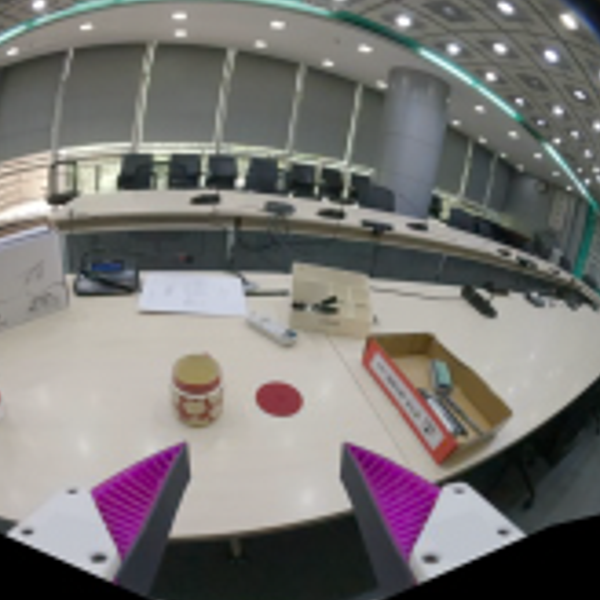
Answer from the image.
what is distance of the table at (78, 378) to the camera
About 50.0cm from the camera.
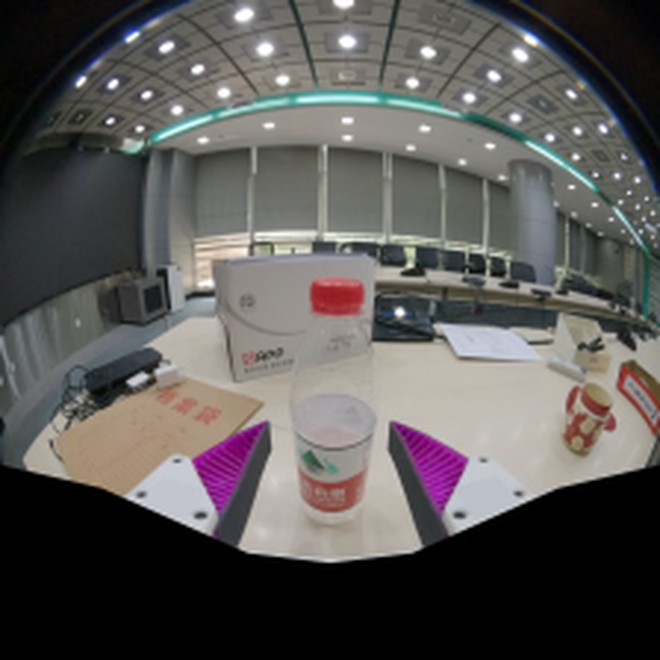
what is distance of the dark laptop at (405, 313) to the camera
About 72.7cm from the camera.
